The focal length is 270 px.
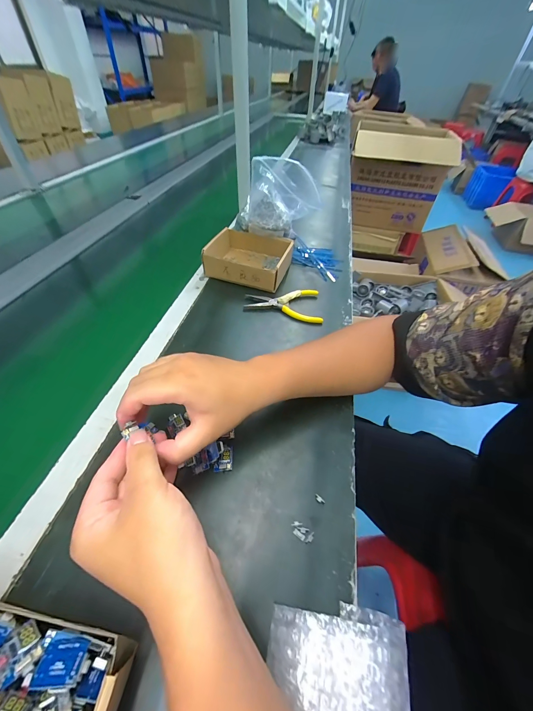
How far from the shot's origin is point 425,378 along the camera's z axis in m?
0.329

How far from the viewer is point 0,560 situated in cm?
25.5

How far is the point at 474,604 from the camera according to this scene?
1.196ft

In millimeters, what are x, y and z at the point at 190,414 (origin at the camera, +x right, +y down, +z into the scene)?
(-72, 56, 261)

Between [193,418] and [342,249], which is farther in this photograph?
[342,249]

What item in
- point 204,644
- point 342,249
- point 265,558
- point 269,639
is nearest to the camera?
point 204,644

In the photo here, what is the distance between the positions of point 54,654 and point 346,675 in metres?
0.203

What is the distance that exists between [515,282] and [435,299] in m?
1.122

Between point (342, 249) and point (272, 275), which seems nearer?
point (272, 275)

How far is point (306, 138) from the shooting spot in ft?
6.179

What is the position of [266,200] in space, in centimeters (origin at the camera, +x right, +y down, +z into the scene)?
(0.1, -38.8, 68.8)

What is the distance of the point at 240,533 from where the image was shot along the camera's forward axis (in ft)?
0.926

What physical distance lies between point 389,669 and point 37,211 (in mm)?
1467

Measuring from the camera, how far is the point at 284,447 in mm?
349

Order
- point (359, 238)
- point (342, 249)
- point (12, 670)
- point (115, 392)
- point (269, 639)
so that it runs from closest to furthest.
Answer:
point (12, 670) < point (269, 639) < point (115, 392) < point (342, 249) < point (359, 238)

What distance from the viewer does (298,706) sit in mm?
191

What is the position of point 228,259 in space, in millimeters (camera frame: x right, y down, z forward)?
(-90, -226, 642)

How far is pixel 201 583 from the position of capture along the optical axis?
17.3 centimetres

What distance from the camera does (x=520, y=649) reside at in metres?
0.328

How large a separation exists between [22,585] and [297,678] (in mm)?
244

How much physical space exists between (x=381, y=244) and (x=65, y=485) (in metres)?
1.945

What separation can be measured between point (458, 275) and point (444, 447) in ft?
3.490

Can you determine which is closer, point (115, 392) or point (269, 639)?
point (269, 639)
